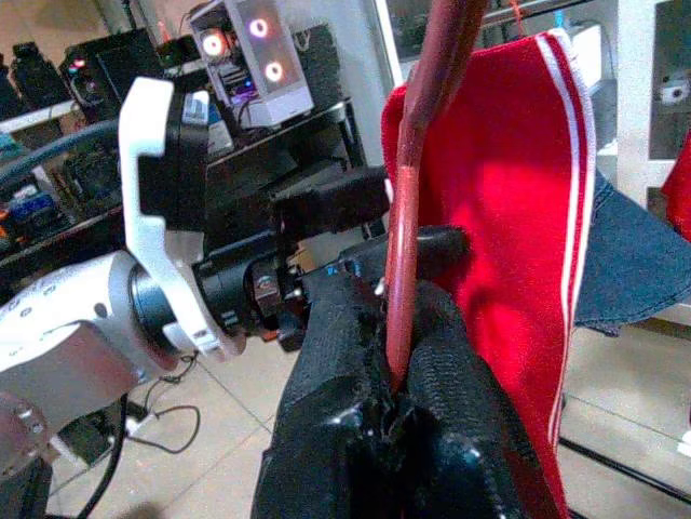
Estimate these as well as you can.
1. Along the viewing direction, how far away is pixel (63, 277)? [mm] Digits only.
189
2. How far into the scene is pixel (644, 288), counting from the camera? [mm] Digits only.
450
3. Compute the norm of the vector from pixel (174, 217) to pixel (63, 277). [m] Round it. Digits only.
0.07
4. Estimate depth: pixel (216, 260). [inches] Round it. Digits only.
7
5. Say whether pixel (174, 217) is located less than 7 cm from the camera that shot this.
No
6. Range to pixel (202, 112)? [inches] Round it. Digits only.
6
